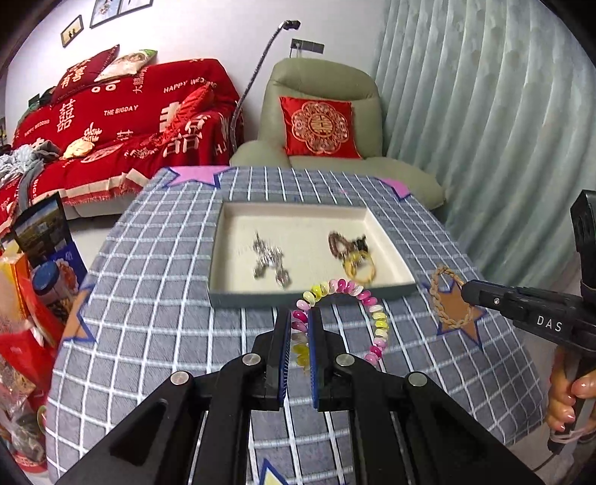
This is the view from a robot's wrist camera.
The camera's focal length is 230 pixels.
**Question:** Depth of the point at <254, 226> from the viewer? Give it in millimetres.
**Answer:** 409 millimetres

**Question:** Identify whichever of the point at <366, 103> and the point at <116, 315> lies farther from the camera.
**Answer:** The point at <366, 103>

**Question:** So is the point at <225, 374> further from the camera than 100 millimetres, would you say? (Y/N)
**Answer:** N

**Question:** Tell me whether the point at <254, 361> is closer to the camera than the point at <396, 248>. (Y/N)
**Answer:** Y

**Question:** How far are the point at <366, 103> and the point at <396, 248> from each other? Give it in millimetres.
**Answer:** 1303 millimetres

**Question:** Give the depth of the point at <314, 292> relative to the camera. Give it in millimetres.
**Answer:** 138 millimetres

